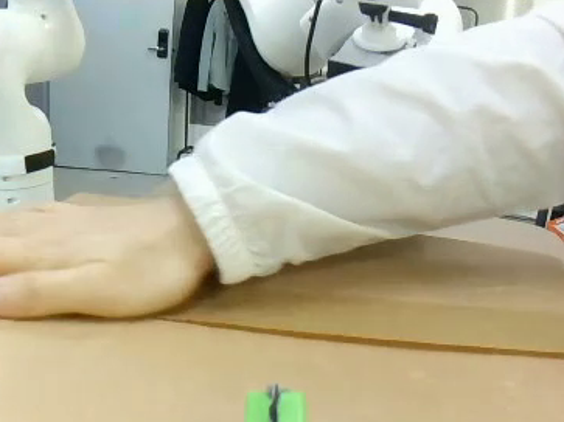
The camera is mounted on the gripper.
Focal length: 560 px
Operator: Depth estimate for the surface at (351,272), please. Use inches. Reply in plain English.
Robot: Measured from the camera, the surface at (351,272) is 11.6 in away.
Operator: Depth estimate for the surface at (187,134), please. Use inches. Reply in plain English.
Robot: Measured from the camera, the surface at (187,134) is 169.5 in away.
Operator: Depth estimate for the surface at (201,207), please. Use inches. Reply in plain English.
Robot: Measured from the camera, the surface at (201,207) is 9.4 in away.
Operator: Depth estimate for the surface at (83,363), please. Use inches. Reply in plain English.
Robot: Measured from the camera, the surface at (83,363) is 7.4 in away.
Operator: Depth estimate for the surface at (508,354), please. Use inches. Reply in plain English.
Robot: Measured from the camera, the surface at (508,354) is 8.7 in away.
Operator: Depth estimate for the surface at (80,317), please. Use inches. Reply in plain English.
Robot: Measured from the camera, the surface at (80,317) is 8.7 in away.
